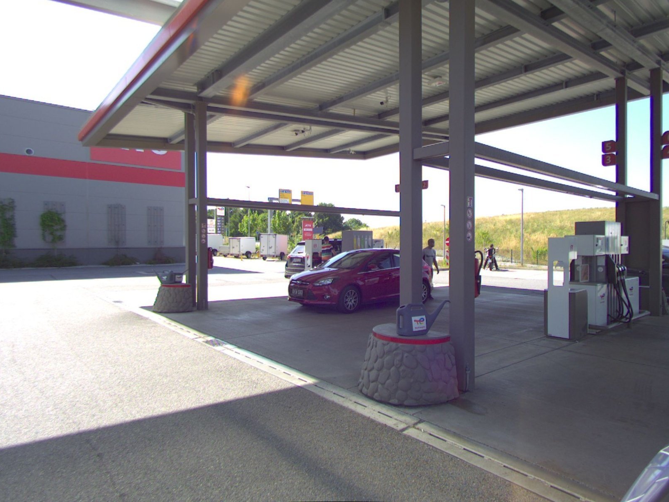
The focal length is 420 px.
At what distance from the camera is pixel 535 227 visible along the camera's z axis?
5416 cm

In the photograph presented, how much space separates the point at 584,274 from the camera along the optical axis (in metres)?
7.53

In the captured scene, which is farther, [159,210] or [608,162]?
[159,210]

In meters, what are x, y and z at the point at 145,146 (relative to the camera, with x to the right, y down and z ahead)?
(-6.41, -3.42, 14.17)

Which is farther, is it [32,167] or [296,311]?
[32,167]

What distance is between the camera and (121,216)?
26815 mm

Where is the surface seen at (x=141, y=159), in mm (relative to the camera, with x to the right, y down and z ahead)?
(-12701, -5834, 27462)

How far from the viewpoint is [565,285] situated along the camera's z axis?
22.4 ft

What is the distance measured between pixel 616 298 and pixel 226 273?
17.3 metres

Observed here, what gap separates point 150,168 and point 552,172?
27.2 m

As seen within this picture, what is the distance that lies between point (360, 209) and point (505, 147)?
8215 millimetres

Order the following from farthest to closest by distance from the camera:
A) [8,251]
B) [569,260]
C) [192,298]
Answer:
[8,251] → [192,298] → [569,260]

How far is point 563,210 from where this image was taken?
64.9 m

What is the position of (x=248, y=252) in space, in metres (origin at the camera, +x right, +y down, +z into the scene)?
(-8.77, 0.18, 42.34)

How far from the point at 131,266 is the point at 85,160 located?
677 cm

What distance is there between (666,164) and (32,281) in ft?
70.0

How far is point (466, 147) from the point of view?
4.24 meters

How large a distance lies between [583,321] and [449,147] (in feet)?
14.1

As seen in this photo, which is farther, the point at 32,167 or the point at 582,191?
the point at 32,167

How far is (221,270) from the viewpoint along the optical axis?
79.0ft

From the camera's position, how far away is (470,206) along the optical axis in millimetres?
4286

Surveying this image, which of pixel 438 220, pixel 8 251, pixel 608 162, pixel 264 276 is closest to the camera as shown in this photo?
pixel 608 162

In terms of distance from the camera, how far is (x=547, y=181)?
7.10 metres
